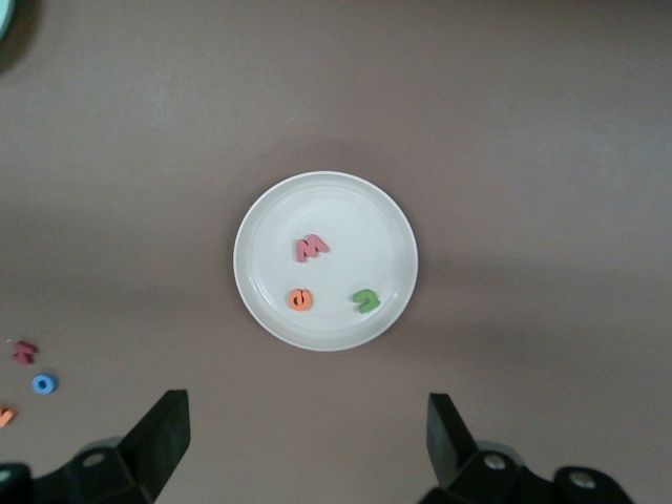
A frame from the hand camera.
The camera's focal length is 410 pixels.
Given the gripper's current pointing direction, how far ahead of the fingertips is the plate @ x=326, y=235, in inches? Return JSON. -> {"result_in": 11.6}
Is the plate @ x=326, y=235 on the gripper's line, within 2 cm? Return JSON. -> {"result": false}
